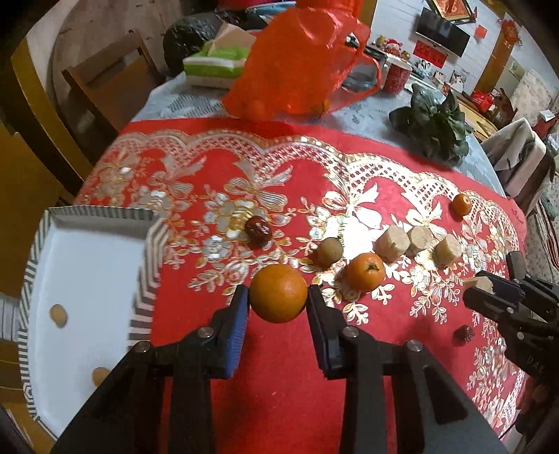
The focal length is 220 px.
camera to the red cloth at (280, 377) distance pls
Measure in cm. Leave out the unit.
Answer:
15.1
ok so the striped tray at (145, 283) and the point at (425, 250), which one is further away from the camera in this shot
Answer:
point at (425, 250)
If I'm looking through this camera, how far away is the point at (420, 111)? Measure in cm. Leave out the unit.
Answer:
25.2
